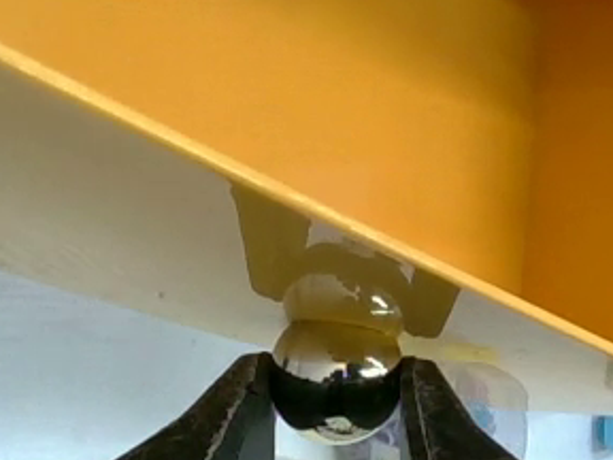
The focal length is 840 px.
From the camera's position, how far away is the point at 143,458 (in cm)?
9.5

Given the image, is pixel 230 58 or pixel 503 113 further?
pixel 503 113

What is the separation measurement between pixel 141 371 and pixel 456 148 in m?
0.127

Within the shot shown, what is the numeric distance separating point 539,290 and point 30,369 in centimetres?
15.2

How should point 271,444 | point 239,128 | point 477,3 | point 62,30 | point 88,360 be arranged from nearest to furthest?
point 271,444 < point 62,30 < point 239,128 < point 477,3 < point 88,360

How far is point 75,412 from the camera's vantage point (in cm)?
26.2

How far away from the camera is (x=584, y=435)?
1.489 ft

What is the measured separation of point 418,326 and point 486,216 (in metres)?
0.095

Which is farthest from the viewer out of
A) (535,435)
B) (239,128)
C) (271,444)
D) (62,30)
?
(535,435)

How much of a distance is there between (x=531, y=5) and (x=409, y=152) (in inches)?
2.72

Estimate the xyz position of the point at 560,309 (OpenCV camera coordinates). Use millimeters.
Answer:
(71, 22, 226)

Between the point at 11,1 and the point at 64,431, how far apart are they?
5.73 inches

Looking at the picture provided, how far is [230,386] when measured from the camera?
12.3cm

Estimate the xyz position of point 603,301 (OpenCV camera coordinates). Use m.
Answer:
(0.080, 0.019, 0.218)

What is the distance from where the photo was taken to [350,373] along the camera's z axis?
0.436 ft

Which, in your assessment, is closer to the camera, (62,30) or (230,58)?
(62,30)

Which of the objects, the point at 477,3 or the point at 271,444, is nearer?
the point at 271,444

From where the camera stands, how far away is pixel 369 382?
0.437ft

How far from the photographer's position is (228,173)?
103 millimetres

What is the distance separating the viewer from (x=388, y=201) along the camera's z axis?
0.703 feet

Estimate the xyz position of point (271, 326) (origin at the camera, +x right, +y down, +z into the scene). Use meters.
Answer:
(-0.007, 0.020, 0.168)

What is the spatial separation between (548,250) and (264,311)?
0.110 metres

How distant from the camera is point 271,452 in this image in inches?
5.29
